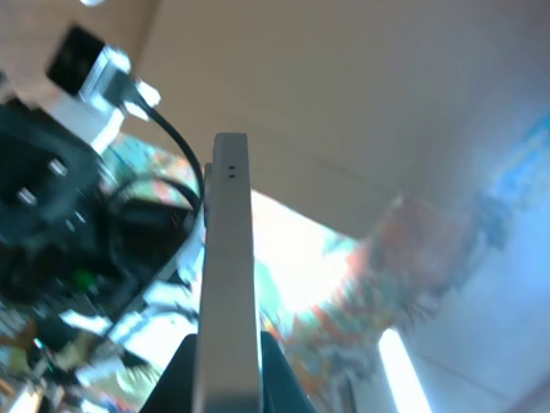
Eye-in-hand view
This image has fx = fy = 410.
[request] How far is pixel (546, 207) from where the picture was taken in cm? Answer in a sentence.
[reply] That's 261.8cm.
[request] Which is further into the scene, pixel (93, 282) or pixel (437, 192)? Answer in a sentence.
[reply] I think pixel (437, 192).
[request] Which one is deeper in the image, pixel (395, 136) or pixel (76, 249)? Answer in a sentence.
[reply] Pixel (395, 136), it's more distant.
[request] Where along the depth axis is pixel (361, 52), counting from the camera in cm? Tell me briefly.
[reply] Roughly 82.0cm from the viewpoint.
[request] How far into the scene is pixel (354, 404), counting from the camera in cm? Tell me briefly.
[reply] 327.6cm, roughly.
[request] Could you tell me how far apart pixel (395, 136) and pixel (93, 282) really are in cm? Tell me briefly.
[reply] 73.3cm or so.
[request] Next, the distance between pixel (354, 404) and pixel (361, 52). I need it in cm. Tell me briefly.
[reply] Best guess: 311.3cm.
